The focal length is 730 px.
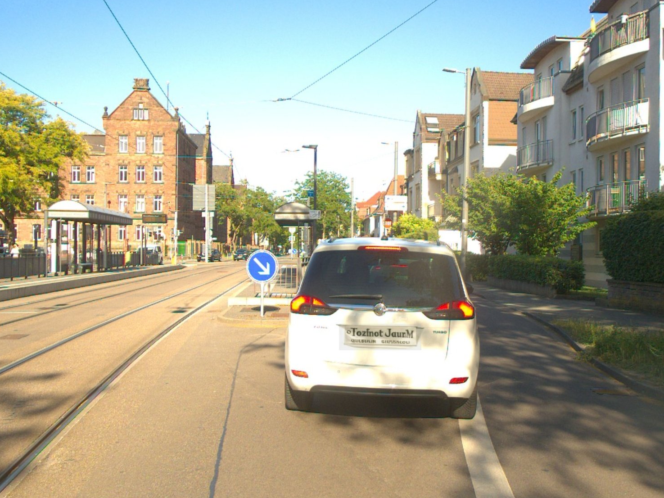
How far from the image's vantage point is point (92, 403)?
285 inches

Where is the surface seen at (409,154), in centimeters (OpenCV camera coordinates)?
(808, -932, 7508)

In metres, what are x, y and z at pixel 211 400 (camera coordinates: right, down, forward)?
(-1.23, 1.47, 7.44)

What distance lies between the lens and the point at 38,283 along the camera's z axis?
24952mm

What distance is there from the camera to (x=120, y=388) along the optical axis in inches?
317

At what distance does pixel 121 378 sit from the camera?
866cm

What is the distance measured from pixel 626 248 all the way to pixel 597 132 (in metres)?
11.3

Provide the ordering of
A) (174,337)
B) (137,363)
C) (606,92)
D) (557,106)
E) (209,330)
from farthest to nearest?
(557,106) → (606,92) → (209,330) → (174,337) → (137,363)

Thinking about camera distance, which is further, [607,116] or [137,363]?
[607,116]

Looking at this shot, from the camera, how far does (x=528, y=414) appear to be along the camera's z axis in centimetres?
713

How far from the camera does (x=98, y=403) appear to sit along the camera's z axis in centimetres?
743

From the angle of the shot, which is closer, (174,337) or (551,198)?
(174,337)

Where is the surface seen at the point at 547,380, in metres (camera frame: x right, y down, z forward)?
(2.70, 1.57, 9.03)

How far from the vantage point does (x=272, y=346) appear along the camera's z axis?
11.5 metres

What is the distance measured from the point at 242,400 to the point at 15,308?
530 inches

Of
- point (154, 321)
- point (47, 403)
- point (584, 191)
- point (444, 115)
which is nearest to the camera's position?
point (47, 403)

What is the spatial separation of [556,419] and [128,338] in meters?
7.96

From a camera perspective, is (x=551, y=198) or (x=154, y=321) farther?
(x=551, y=198)

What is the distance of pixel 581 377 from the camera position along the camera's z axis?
30.6ft

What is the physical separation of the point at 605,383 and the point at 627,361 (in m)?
1.10

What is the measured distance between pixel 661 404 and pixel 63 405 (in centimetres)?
619

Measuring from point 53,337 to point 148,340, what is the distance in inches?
71.3

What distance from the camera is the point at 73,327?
1430 centimetres
